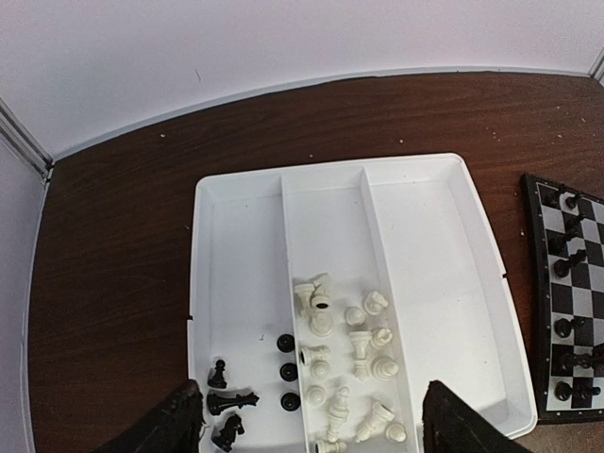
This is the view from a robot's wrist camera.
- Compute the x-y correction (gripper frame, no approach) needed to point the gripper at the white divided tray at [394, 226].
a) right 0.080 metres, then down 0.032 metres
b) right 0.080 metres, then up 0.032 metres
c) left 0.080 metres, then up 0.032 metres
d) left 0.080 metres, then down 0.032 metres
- a
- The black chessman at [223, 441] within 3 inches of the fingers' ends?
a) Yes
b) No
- b
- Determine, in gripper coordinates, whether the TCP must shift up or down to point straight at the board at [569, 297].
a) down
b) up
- a
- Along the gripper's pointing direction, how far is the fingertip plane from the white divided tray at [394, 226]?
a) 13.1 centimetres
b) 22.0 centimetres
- b
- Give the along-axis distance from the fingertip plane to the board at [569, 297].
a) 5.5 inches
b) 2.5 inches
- a
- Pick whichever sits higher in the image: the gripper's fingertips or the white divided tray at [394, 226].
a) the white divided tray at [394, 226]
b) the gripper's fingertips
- a
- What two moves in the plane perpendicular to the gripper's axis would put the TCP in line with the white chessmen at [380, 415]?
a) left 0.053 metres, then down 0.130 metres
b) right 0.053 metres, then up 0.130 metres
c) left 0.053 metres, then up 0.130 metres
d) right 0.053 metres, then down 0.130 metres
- d
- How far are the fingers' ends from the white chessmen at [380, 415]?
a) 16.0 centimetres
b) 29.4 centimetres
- a
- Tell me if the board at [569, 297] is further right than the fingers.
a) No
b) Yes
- b
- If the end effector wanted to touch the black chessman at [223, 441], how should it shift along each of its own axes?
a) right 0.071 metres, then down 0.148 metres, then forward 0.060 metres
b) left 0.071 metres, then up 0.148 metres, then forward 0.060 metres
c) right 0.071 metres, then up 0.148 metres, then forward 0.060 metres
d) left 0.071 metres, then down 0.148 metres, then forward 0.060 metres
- d
